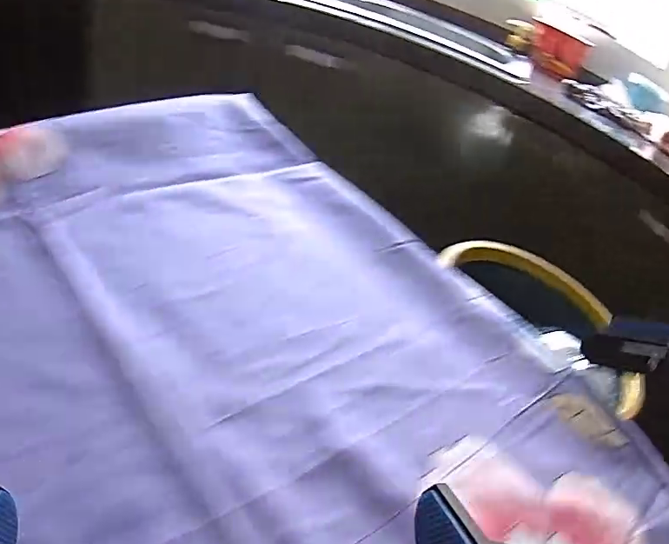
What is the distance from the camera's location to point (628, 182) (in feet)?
2.327

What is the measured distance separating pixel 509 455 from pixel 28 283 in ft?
0.889

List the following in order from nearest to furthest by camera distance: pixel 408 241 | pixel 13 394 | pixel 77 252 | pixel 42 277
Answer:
1. pixel 13 394
2. pixel 42 277
3. pixel 77 252
4. pixel 408 241

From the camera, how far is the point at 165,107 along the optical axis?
0.425 meters

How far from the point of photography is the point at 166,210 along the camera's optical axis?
0.338 m

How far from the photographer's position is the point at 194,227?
0.333 metres

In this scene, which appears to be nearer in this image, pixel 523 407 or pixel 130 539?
pixel 130 539

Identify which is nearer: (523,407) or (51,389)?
(51,389)

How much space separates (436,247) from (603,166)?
12.54 inches

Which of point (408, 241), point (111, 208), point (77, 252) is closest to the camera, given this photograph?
point (77, 252)

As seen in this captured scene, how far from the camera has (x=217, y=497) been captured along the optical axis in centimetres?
19.1

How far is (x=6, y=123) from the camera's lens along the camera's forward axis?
3.864 feet

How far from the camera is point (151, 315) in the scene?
0.851ft

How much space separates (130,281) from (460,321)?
0.657 feet

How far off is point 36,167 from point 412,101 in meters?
0.606

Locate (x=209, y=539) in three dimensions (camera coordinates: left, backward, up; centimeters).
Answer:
(4.3, -17.6, -9.8)

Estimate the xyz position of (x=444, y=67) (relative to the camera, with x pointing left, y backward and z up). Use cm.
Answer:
(-17.5, -75.2, 30.6)

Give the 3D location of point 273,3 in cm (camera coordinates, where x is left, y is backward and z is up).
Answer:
(7.7, -80.0, 44.5)

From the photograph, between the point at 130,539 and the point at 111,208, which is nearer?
the point at 130,539

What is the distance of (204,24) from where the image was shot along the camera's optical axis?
86.1 centimetres

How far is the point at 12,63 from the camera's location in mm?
1065

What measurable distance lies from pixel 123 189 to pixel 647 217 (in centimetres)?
72.9

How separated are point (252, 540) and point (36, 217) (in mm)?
236
